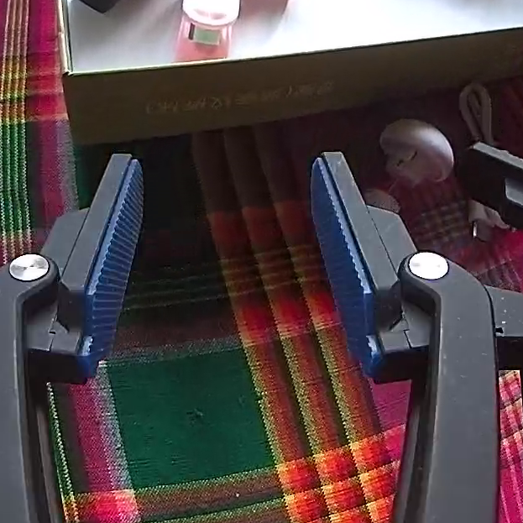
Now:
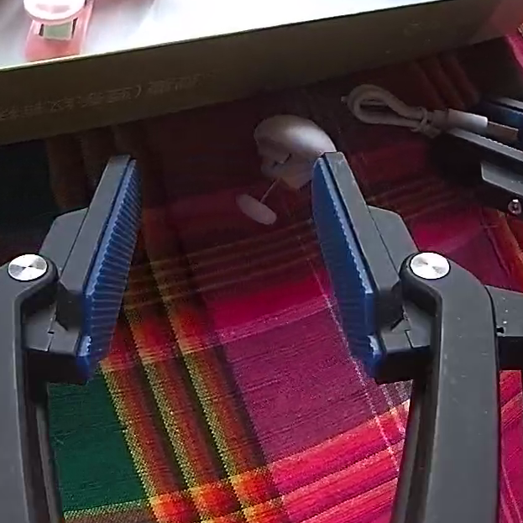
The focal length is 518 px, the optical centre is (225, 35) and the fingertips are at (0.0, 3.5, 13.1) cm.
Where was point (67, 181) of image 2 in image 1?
[210, 174]
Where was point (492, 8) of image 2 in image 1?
out of view
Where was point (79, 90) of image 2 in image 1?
[232, 89]
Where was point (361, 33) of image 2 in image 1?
[466, 51]
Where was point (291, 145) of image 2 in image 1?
[417, 145]
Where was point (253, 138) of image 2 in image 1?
[379, 139]
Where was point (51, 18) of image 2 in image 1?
[211, 23]
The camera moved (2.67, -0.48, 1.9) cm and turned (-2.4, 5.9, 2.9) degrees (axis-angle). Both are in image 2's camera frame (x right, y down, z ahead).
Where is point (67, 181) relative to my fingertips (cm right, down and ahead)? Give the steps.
In image 1: (210, 174)
Lens distortion: too large to triangulate
Estimated depth ~ 13.7 cm
Right of the camera ~ -4.4 cm
Down from the camera ~ 4.1 cm
From the fingertips = (right, down, depth) - fingertips = (-4.4, 4.1, 13.7) - (0.0, 3.5, 13.1) = (-4.4, 0.6, 0.6) cm
Between the fingers? maybe
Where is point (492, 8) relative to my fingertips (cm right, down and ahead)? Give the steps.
In image 1: out of view, so can't triangulate
Estimated depth ~ 18.0 cm
Right of the camera ~ 10.3 cm
Down from the camera ~ -1.0 cm
From the fingertips = (right, down, depth) - fingertips = (10.3, -1.0, 18.0) - (0.0, 3.5, 13.1) = (10.3, -4.5, 4.9) cm
Between the fingers? no
